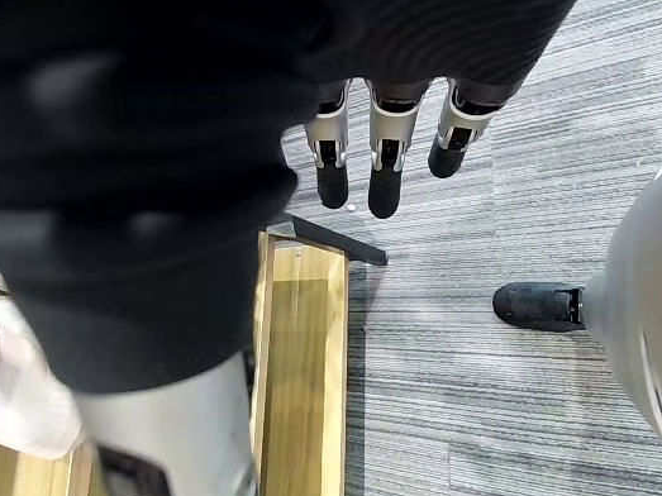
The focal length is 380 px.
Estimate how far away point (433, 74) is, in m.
0.074
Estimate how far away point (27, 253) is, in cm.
4.3
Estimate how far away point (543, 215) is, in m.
0.545
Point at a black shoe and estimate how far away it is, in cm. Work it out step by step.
Position in the image: (537, 305)
Endpoints: (538, 282), (538, 329)
Size in pixels = 329 - 282 = 47 px
Actual size ≈ 6.2 cm
Depth = focal length * actual size / size in pixels = 380 * 6.2 / 47 = 50.1 cm
